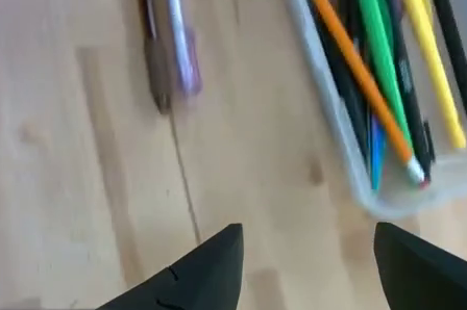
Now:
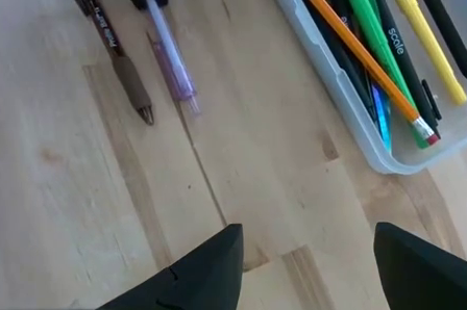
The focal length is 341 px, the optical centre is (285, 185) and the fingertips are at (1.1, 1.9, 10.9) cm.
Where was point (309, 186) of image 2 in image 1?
[288, 208]
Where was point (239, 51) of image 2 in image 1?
[242, 56]
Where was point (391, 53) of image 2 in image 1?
[397, 88]
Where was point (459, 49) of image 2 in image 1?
out of view
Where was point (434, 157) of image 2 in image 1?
[420, 203]
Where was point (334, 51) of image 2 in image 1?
[335, 74]
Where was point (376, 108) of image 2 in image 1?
[372, 142]
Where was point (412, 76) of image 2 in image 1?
[414, 114]
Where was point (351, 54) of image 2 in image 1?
[356, 81]
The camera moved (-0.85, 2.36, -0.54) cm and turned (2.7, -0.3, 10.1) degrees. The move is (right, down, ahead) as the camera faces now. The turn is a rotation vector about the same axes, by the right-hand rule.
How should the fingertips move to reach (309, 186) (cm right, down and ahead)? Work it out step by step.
In image 1: (288, 208)
Lens distortion: small
Without the rotation = (288, 208) rotated by (-2.7, 0.3, -10.1) degrees = (295, 223)
Shift in y = 223 - 186 = 37 px
Pixels from centre = 223 - 185 = 38 px
Depth = (focal length * move down - pixels from centre * move ahead) / shift = (341 * 2.36 - 38 * (-0.54)) / 37 = (804.76 - (-20.52)) / 37 = 825.28 / 37 = 22.3 cm
Right of the camera = (x - centre x) * depth / focal length = (309 - 285) * 22.3 / 341 = 1.6 cm
Down from the camera = (y - centre y) * depth / focal length = (186 - 185) * 22.3 / 341 = 0.1 cm
Offset = (right, down, depth) - fingertips = (1.6, 0.1, 22.3) - (1.1, 1.9, 10.9) = (0.5, -1.8, 11.4) cm
Is that point where the fingertips would close? no
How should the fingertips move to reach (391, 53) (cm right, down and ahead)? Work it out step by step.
In image 1: (397, 88)
Lens distortion: small
Without the rotation = (397, 88) rotated by (-2.7, 0.3, -10.1) degrees = (380, 87)
Shift in y = 87 - 53 = 34 px
Pixels from centre = 87 - 185 = -98 px
Depth = (focal length * move down - pixels from centre * move ahead) / shift = (341 * 2.36 - (-98) * (-0.54)) / 34 = (804.76 - 52.92) / 34 = 751.84 / 34 = 22.1 cm
Right of the camera = (x - centre x) * depth / focal length = (391 - 285) * 22.1 / 341 = 6.9 cm
Down from the camera = (y - centre y) * depth / focal length = (53 - 185) * 22.1 / 341 = -8.6 cm
Offset = (right, down, depth) - fingertips = (6.9, -8.6, 22.1) - (1.1, 1.9, 10.9) = (5.8, -10.5, 11.2) cm
Is that point where the fingertips would close? no
